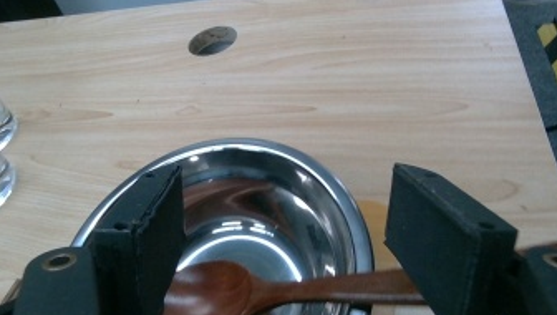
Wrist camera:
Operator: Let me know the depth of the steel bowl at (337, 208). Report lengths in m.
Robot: 0.15 meters
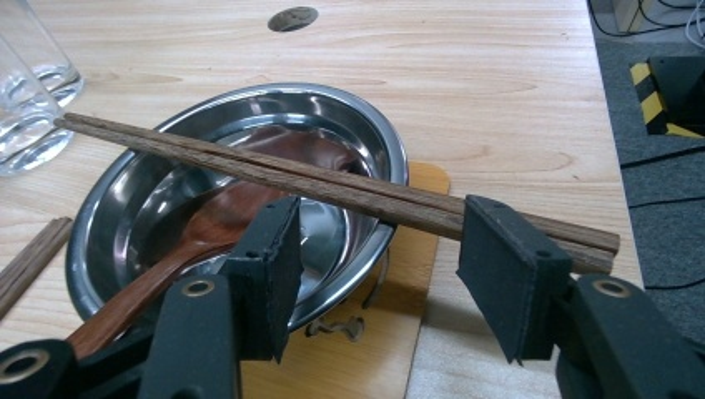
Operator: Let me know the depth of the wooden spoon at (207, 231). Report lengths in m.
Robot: 0.16 meters
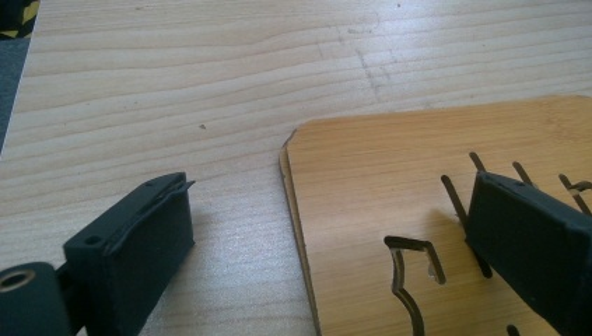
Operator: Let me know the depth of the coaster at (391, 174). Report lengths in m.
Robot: 0.11 meters
